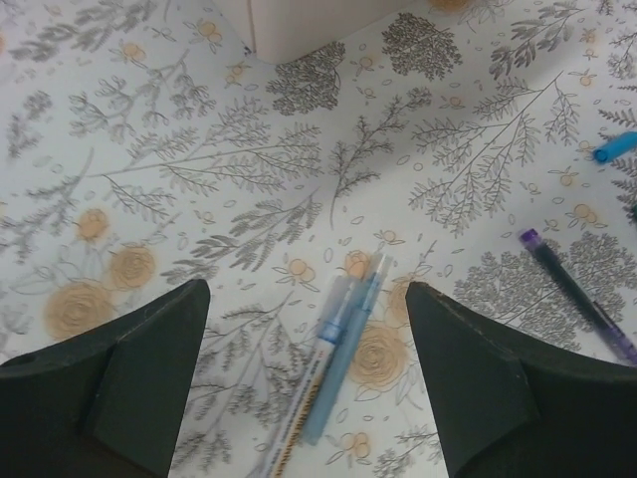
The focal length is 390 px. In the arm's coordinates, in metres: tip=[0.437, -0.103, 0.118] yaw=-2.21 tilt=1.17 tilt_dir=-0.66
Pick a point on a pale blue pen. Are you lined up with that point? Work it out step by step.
Pale blue pen: pixel (365, 298)
Where the gripper would land if lowered vertically: (300, 316)
Offset right in the picture ≈ 0.039 m
Offset up in the picture ≈ 0.011 m
Picture right, in the arm's axes = (cos(yaw), sin(yaw)) = (cos(-2.21), sin(-2.21)) = (-0.597, -0.803)
Picture up, in the arm's axes = (-sin(yaw), cos(yaw)) = (0.803, -0.597)
Move = offset right * picture right + offset up * picture up = 0.039 * (-0.597, -0.803) + 0.011 * (0.803, -0.597) = (-0.014, -0.038) m
New position = tip + move = (0.437, -0.103) + (-0.014, -0.038) = (0.423, -0.141) m
Distance to move = sqrt((-0.014)^2 + (-0.038)^2) = 0.040 m
Lined up (within 0.02 m)? 0.040 >= 0.02, so no
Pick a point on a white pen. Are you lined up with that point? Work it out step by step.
White pen: pixel (339, 301)
Where the gripper would land if lowered vertically: (300, 316)
Offset right in the picture ≈ 0.024 m
Offset up in the picture ≈ 0.009 m
Picture right, in the arm's axes = (cos(yaw), sin(yaw)) = (cos(-2.21), sin(-2.21)) = (-0.597, -0.803)
Picture up, in the arm's axes = (-sin(yaw), cos(yaw)) = (0.803, -0.597)
Move = offset right * picture right + offset up * picture up = 0.024 * (-0.597, -0.803) + 0.009 * (0.803, -0.597) = (-0.007, -0.025) m
New position = tip + move = (0.437, -0.103) + (-0.007, -0.025) = (0.430, -0.128) m
Distance to move = sqrt((-0.007)^2 + (-0.025)^2) = 0.026 m
Lined up (within 0.02 m)? 0.026 >= 0.02, so no
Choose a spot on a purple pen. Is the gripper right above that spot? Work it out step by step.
Purple pen: pixel (615, 339)
Where the gripper would land if lowered vertically: (300, 316)
Offset right in the picture ≈ 0.199 m
Offset up in the picture ≈ -0.013 m
Picture right, in the arm's axes = (cos(yaw), sin(yaw)) = (cos(-2.21), sin(-2.21)) = (-0.597, -0.803)
Picture up, in the arm's axes = (-sin(yaw), cos(yaw)) = (0.803, -0.597)
Move = offset right * picture right + offset up * picture up = 0.199 * (-0.597, -0.803) + (-0.013) * (0.803, -0.597) = (-0.129, -0.152) m
New position = tip + move = (0.437, -0.103) + (-0.129, -0.152) = (0.308, -0.255) m
Distance to move = sqrt((-0.129)^2 + (-0.152)^2) = 0.199 m
Lined up (within 0.02 m)? 0.199 >= 0.02, so no
